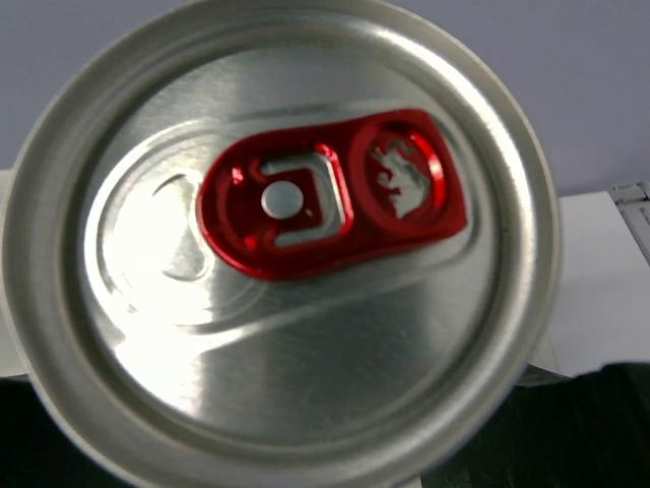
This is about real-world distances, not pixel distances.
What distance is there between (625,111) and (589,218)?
0.170m

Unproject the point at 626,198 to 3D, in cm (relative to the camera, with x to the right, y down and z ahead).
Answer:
(45.7, -6.8, 61.7)

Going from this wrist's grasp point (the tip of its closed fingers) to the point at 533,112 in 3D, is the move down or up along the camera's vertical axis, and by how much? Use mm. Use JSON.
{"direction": "up", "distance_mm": 177}

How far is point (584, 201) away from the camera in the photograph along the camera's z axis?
2.019 feet

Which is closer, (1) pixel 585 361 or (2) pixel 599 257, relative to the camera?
(1) pixel 585 361

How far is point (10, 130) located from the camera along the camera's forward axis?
46.8 cm

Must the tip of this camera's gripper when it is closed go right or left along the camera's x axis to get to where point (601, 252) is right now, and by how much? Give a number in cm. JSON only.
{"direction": "right", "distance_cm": 39.0}

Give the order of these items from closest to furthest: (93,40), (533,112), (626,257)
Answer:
(93,40) < (533,112) < (626,257)

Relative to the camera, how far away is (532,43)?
1.334 feet

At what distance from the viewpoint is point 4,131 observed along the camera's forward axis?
0.469m

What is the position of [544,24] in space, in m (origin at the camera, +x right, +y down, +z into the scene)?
(0.210, -0.215, 0.391)

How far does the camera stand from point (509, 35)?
1.309 ft

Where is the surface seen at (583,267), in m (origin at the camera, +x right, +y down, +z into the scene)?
(0.353, 0.036, 0.558)

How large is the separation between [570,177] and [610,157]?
0.055 m

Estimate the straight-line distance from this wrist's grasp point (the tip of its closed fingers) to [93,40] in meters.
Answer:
0.391

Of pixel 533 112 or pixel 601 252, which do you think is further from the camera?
pixel 601 252

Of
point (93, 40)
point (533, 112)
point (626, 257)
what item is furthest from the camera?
point (626, 257)

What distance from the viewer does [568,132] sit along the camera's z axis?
0.513 m

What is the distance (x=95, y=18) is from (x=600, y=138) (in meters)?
0.602

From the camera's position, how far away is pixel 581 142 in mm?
529

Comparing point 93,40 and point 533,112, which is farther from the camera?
point 533,112

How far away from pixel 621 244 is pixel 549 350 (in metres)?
0.201

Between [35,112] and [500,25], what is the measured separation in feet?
1.678

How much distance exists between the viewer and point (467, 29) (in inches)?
15.47

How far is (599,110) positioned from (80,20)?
576 millimetres

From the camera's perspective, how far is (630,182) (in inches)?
23.73

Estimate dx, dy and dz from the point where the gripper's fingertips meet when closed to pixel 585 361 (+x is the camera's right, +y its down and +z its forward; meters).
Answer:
(0.319, 0.130, 0.342)
